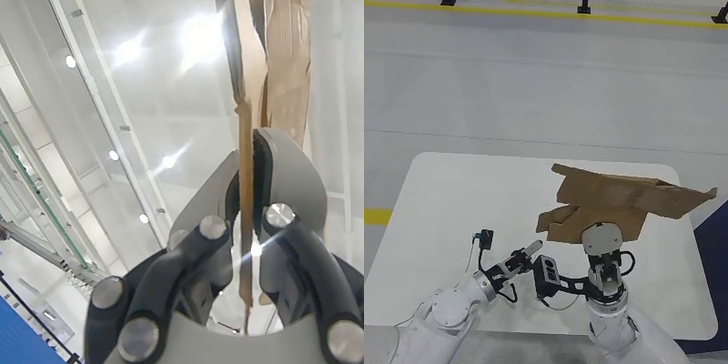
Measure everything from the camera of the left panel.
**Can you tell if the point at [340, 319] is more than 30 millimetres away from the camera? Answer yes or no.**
Yes.

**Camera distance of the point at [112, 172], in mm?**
About 5671 millimetres from the camera.

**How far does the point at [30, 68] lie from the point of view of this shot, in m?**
I'd estimate 4.789 metres.

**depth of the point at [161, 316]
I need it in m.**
Around 0.068 metres.

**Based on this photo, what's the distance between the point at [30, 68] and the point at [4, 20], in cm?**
It's about 76.6 centimetres.

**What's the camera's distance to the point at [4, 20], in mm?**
The camera is 4360 millimetres from the point at [4, 20].

